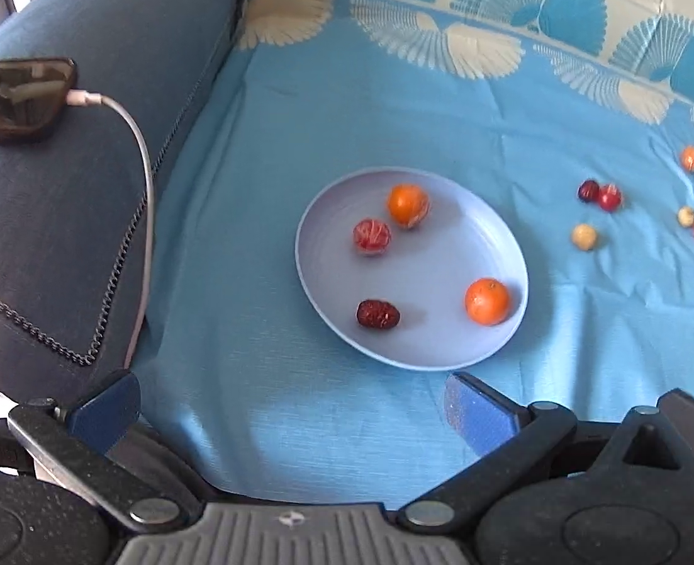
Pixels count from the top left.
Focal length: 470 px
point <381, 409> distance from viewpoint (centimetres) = 33.5
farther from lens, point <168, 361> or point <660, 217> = point <660, 217>
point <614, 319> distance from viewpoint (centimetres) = 40.3
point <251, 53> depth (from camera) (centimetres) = 54.6
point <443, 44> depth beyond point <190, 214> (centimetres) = 23.6
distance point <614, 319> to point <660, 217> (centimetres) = 20.5
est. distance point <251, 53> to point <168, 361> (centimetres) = 42.3
